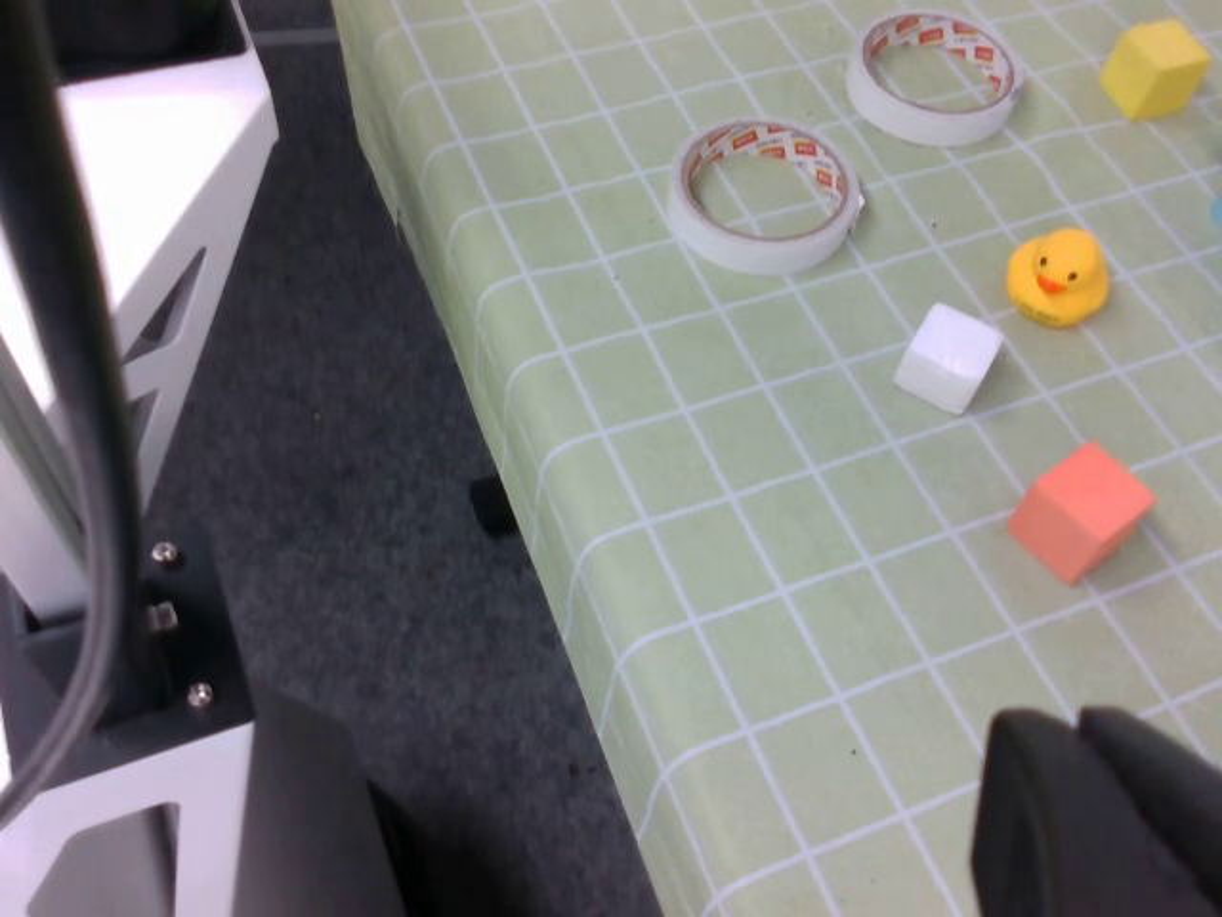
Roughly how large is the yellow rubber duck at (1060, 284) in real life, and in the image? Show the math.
Actual size ≈ 4.3 cm
Edge pixels: (1043, 238), (1075, 323)
Size in pixels = √((1075 − 1043)² + (323 − 238)²) = 91 px
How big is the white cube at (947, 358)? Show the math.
Actual size ≈ 4.0 cm
Edge pixels: (926, 399), (969, 318)
Size in pixels = √((969 − 926)² + (399 − 318)²) = 92 px
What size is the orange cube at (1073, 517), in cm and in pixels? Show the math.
Actual size ≈ 4.9 cm
Edge pixels: (1036, 555), (1124, 467)
Size in pixels = √((1124 − 1036)² + (555 − 467)²) = 124 px
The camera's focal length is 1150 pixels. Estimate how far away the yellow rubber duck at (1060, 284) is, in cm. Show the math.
Distance = focal length × actual size / size in pixels = 1150 × 4.3 / 91 = 54.3 cm
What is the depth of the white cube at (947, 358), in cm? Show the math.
Distance = focal length × actual size / size in pixels = 1150 × 4.0 / 92 = 50.0 cm
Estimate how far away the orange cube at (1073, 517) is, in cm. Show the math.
Distance = focal length × actual size / size in pixels = 1150 × 4.9 / 124 = 45.4 cm
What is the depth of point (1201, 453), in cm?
52.1
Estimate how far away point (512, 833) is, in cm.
108.2
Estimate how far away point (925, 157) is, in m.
0.611
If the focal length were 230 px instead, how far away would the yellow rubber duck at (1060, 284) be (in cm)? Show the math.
Distance = focal length × actual size / size in pixels = 230 × 4.3 / 91 = 10.9 cm
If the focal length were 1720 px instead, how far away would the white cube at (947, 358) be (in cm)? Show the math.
Distance = focal length × actual size / size in pixels = 1720 × 4.0 / 92 = 74.8 cm
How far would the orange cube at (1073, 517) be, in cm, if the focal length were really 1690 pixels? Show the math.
Distance = focal length × actual size / size in pixels = 1690 × 4.9 / 124 = 66.8 cm
